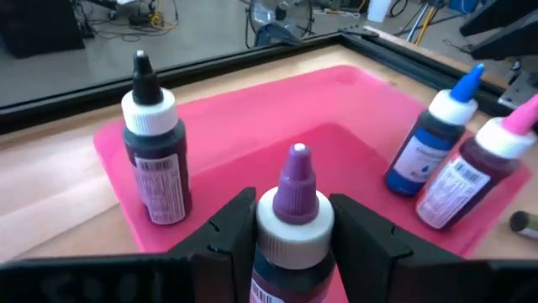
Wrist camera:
> What horizontal direction, left or right, takes the purple-capped bottle at (x=293, y=227) to the black-capped bottle at (x=155, y=151) in this picture?
left
> Does the black-capped bottle at (x=155, y=151) need to move down or up in the image so that it reaches the purple-capped bottle at (x=293, y=227)?
down
> Is the black-capped bottle at (x=155, y=151) positioned nearer to the camera than the purple-capped bottle at (x=293, y=227), or farther away from it? Answer with closer or farther.
farther
